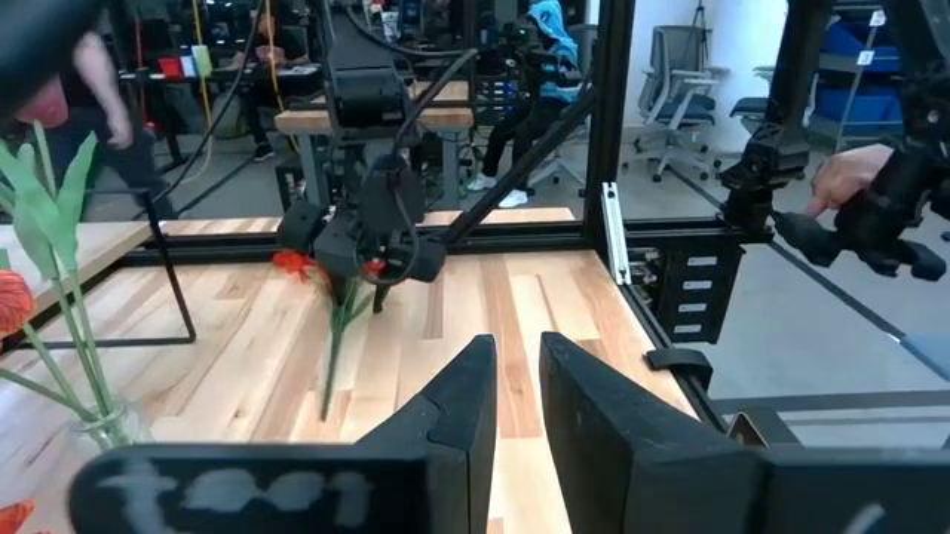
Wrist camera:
**If the gripper always grabs whichever remaining object is closest to the camera, would it grab the flower seen at (24, 306) later than the leaf seen at (70, 198)? Answer in JSON.**
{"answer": "no"}

**If the leaf seen at (70, 198) were pushed directly toward the centre of the photo, which way would it move in the image, right or left? Answer in JSON.**
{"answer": "right"}

